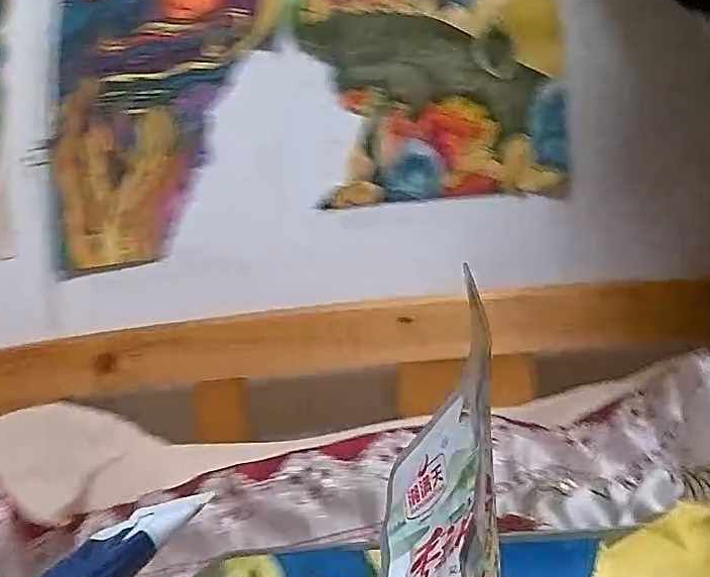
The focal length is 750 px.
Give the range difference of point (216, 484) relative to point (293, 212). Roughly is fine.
Just about -151 mm.
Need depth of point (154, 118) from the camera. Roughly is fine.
The camera is 752 mm from point (154, 118).
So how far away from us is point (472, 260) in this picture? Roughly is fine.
I'd say 717 mm.
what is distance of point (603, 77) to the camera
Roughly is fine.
691 mm or so.
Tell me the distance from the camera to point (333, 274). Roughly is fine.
That's 736 mm.
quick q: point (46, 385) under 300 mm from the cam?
nope
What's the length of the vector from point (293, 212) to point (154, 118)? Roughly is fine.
The distance is about 182 mm.
